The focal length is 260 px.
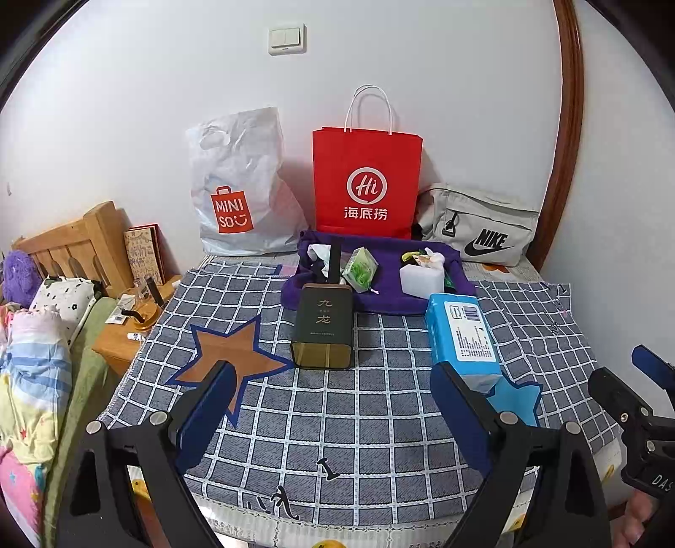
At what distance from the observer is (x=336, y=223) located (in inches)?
22.79

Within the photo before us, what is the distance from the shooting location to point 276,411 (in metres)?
0.30

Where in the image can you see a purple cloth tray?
[321, 240]

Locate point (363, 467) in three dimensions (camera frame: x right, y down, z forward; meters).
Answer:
(0.035, 0.203, 0.251)

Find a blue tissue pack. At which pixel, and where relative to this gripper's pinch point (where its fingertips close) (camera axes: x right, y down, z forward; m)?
[461, 337], offset (0.181, 0.027, 0.200)

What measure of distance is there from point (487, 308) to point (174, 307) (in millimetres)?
612

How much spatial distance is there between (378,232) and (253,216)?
0.28 metres

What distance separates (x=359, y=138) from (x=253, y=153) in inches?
8.25

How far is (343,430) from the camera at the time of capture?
0.943 feet

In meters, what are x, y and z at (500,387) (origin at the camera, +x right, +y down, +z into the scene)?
(0.257, 0.146, 0.320)

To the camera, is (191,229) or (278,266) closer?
(278,266)

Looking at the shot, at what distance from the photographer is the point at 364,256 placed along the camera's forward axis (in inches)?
18.79

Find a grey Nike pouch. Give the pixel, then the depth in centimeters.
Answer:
(481, 228), 52.6 centimeters

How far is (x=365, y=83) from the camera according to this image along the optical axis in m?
0.46

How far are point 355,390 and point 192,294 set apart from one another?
36.3 cm

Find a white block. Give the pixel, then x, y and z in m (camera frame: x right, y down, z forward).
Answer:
[421,278], at (0.155, -0.026, 0.439)

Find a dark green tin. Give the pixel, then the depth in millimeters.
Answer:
[324, 326], 340 millimeters

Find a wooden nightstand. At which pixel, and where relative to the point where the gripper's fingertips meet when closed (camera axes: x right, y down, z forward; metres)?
(122, 345), offset (-0.607, 0.117, 0.421)

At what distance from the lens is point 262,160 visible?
0.42m

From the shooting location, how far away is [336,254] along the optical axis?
1.609 feet

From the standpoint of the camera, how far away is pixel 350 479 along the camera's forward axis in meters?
0.24

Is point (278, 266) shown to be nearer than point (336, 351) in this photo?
No

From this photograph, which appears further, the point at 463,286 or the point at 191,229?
the point at 191,229
